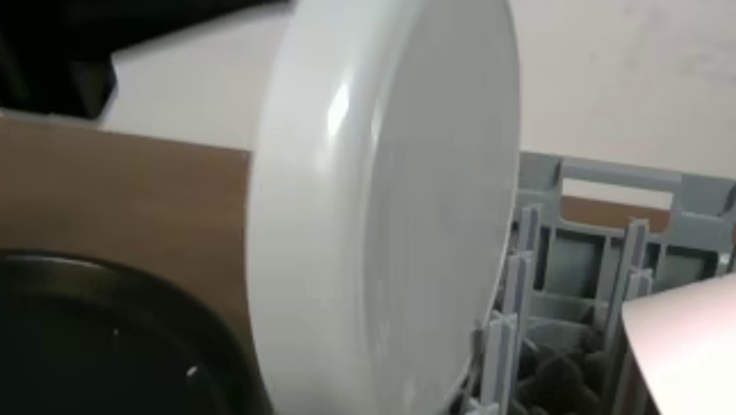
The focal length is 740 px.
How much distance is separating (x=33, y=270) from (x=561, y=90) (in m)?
0.401

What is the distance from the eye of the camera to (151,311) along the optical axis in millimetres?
434

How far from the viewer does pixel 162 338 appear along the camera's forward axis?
16.49 inches

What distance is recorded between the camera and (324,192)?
0.546 feet

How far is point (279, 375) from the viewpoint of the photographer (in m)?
0.181

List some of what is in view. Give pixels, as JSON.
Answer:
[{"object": "plate", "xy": [388, 185]}]

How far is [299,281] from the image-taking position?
170 millimetres

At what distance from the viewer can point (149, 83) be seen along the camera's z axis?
696 mm

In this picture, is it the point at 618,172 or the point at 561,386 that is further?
the point at 618,172

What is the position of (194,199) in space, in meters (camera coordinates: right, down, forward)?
(-0.134, -0.005, 0.598)

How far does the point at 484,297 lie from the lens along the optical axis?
28.0 centimetres

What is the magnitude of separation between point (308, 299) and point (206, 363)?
0.812 feet

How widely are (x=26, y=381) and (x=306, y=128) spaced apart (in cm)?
29.4

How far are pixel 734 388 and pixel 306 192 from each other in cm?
15.3

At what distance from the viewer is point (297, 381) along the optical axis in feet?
0.589

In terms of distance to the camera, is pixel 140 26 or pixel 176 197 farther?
pixel 176 197

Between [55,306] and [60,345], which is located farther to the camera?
[55,306]

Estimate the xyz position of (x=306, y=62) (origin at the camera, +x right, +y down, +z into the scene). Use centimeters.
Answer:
(-1.4, -3.3, 17.4)
